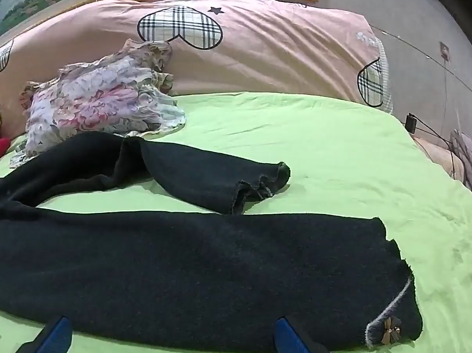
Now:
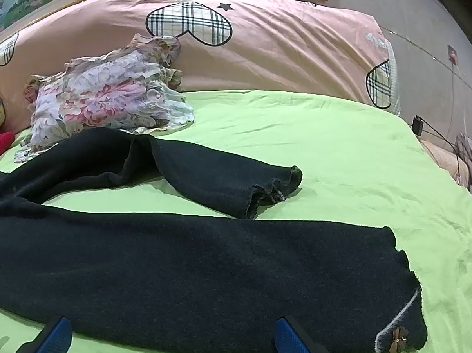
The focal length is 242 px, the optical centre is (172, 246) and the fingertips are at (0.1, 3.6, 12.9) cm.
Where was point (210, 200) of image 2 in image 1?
[197, 198]
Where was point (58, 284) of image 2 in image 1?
[47, 282]
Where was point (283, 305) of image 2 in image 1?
[265, 296]
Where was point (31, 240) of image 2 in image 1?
[24, 241]
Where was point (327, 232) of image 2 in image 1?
[313, 223]
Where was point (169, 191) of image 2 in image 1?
[158, 191]
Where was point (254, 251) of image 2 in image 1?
[238, 245]
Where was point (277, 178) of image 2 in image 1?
[264, 175]
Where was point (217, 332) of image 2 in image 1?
[198, 324]
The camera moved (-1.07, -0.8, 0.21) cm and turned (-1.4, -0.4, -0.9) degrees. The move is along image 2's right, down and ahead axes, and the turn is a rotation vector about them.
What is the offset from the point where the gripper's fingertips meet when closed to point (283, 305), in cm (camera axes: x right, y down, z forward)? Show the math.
Same point in image 1: (265, 296)
Lens distortion: too large to triangulate
Depth ≈ 13.1 cm
Right of the camera ≈ 6.6 cm
Down from the camera ≈ 3.5 cm
From the fingertips = (right, down, depth) − fingertips = (6.6, 3.5, 13.1) − (0.1, 3.6, 12.9) = (6.5, -0.1, 0.2) cm
If I closed now, would that point be between the fingertips? no
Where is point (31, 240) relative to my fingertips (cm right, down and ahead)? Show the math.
Same point in image 1: (24, 241)
Lens distortion: too large to triangulate
Depth ≈ 24.7 cm
Right of the camera ≈ -16.4 cm
Down from the camera ≈ -0.7 cm
From the fingertips = (right, down, depth) − fingertips = (-16.4, -0.7, 24.7) − (0.1, 3.6, 12.9) = (-16.5, -4.3, 11.8) cm
If I closed now, would that point be between the fingertips? no
